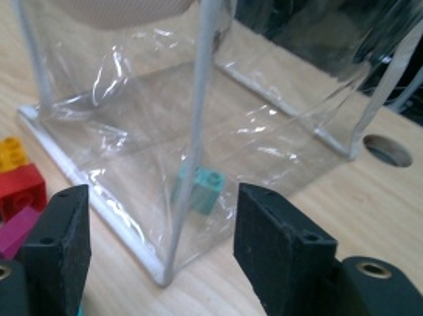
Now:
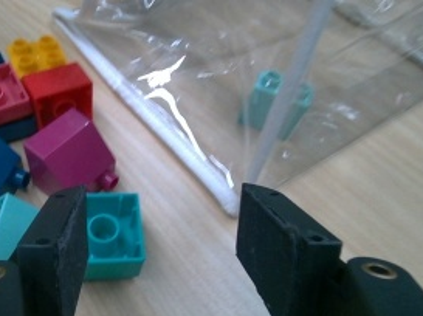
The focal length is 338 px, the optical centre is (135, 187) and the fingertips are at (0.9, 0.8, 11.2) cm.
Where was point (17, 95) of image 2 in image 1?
out of view
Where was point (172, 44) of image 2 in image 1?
[118, 133]
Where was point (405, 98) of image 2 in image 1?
[309, 171]
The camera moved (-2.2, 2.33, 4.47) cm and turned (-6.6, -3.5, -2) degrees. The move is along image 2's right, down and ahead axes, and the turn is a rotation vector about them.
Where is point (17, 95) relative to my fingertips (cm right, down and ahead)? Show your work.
In image 1: out of view, so can't triangulate
Depth ≈ 17.6 cm
Right of the camera = (x - centre x) × depth / focal length = (17 - 135) × 17.6 / 338 = -6.1 cm
Down from the camera = (y - centre y) × depth / focal length = (95 - 187) × 17.6 / 338 = -4.8 cm
Offset = (right, down, depth) - fingertips = (-6.1, -4.8, 17.6) - (0.9, 0.8, 11.2) = (-7.0, -5.6, 6.4) cm
Would closing now pinch that exact spot? no
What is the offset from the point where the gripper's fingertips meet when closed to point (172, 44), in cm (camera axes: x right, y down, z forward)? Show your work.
In image 1: (118, 133)
Lens distortion: small
Without the rotation = (118, 133) rotated by (6.6, 3.5, 2) degrees = (141, 92)
Disparity in y = 92 - 44 = 48 px
Pixels from centre = 92 - 187 = -95 px
Depth = (focal length × move down - pixels from centre × move ahead) / disparity = (338 × 2.33 - (-95) × 4.47) / 48 = (787.54 - (-424.65)) / 48 = 1212.19 / 48 = 25.3 cm
Right of the camera = (x - centre x) × depth / focal length = (172 - 135) × 25.3 / 338 = 2.8 cm
Down from the camera = (y - centre y) × depth / focal length = (44 - 187) × 25.3 / 338 = -10.7 cm
Offset = (right, down, depth) - fingertips = (2.8, -10.7, 25.3) - (0.9, 0.8, 11.2) = (1.9, -11.5, 14.1) cm
Would closing now pinch that exact spot? no
